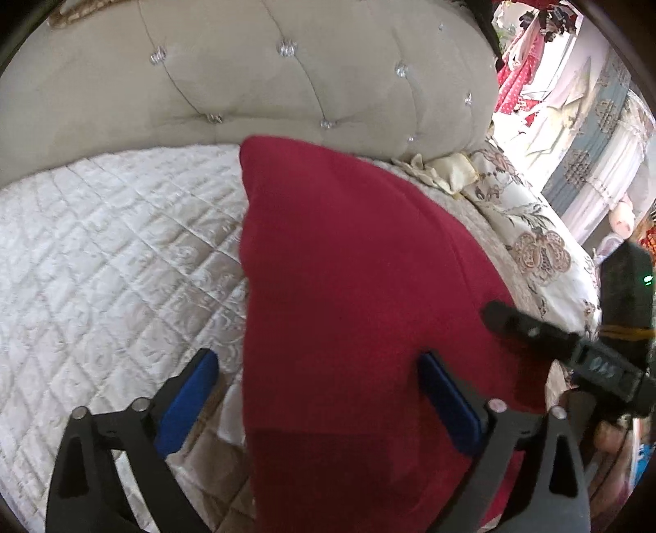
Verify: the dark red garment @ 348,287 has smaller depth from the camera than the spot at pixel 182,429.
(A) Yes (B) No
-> B
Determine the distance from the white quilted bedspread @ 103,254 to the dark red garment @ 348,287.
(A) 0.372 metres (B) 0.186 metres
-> B
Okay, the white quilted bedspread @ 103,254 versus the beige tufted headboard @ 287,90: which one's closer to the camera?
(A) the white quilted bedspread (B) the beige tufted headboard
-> A
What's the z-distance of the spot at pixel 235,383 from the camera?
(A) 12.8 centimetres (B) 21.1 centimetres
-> A
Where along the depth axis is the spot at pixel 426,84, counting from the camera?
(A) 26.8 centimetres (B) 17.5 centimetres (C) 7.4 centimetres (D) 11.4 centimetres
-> A
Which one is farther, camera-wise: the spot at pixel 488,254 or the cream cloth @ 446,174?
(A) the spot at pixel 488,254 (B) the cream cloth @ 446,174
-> B
